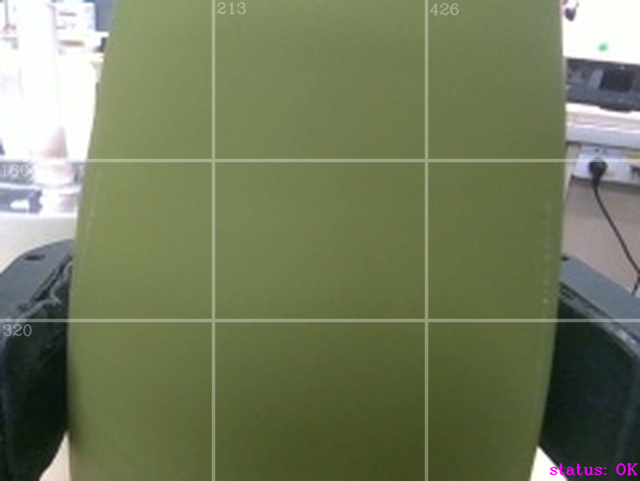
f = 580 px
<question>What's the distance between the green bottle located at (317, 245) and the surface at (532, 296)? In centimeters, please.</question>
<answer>2.5 centimetres</answer>
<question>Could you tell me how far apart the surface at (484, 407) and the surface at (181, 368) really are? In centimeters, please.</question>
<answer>It's about 3.4 centimetres.</answer>
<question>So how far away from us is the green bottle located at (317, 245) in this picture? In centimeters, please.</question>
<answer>Roughly 6.0 centimetres.</answer>
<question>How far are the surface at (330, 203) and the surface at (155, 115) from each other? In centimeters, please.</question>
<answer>Straight line: 2.1 centimetres.</answer>
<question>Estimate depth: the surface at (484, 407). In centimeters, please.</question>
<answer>I'd estimate 6.7 centimetres.</answer>
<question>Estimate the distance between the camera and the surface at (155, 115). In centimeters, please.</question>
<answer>Looks like 5.9 centimetres.</answer>
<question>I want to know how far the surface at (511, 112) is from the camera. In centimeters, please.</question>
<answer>6.2 centimetres from the camera.</answer>
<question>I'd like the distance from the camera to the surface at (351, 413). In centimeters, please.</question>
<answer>The camera is 6.3 centimetres from the surface at (351, 413).</answer>
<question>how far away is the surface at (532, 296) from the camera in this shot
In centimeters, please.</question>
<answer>Estimated at 6.7 centimetres.</answer>
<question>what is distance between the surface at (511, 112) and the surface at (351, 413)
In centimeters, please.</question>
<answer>The distance is about 3.5 centimetres.</answer>
